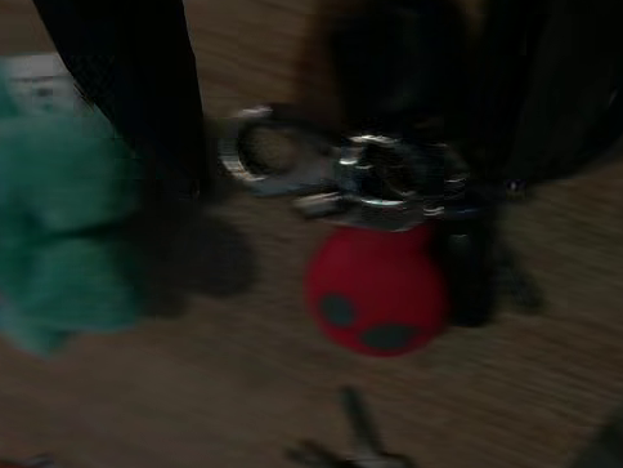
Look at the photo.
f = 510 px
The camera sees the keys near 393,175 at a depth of 0.112 metres.
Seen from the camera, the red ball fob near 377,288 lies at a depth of 0.124 metres.
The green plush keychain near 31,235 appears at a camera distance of 0.133 metres.
